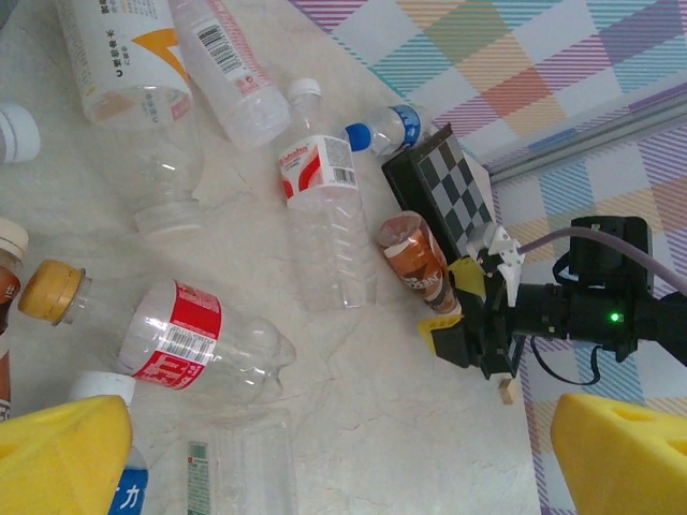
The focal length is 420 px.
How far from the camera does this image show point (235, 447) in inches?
9.69

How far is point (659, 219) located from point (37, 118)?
86.8cm

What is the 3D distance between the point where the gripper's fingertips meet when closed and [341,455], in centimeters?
32.0

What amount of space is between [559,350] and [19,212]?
82.1cm

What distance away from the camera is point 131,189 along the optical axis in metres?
0.280

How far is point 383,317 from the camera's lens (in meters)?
0.476

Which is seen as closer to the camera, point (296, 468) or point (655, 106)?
point (296, 468)

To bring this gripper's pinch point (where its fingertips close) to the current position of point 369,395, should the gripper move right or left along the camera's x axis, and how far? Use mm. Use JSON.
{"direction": "right", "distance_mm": 32}

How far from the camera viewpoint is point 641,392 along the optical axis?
68.0 centimetres

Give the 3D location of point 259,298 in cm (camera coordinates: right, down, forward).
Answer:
(-6.5, 3.3, 35.3)

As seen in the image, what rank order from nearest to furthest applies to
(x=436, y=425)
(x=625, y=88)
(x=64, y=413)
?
(x=64, y=413)
(x=436, y=425)
(x=625, y=88)

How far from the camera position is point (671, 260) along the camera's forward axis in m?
0.692

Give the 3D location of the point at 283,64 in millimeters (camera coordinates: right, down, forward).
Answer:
(-58, -210, 453)

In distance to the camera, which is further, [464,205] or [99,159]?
[464,205]

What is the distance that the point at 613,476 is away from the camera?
0.243 feet

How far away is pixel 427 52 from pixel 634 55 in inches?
12.40

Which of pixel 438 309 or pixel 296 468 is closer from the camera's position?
pixel 296 468

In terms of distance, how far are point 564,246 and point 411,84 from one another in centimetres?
43.5

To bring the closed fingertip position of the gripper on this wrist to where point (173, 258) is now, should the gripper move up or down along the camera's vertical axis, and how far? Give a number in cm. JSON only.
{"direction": "up", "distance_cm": 3.6}

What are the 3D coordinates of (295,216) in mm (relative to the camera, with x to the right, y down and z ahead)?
(-38, -39, 390)

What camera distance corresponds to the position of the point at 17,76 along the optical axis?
256 mm

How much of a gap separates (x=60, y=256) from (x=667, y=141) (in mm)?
909

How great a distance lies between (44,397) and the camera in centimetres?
22.8

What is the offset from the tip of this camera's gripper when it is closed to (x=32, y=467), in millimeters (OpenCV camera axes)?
(-48, -3, -28)

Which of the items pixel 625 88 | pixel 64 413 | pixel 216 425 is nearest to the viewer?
pixel 64 413

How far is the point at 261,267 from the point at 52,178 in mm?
163

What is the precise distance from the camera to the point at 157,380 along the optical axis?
23.4cm
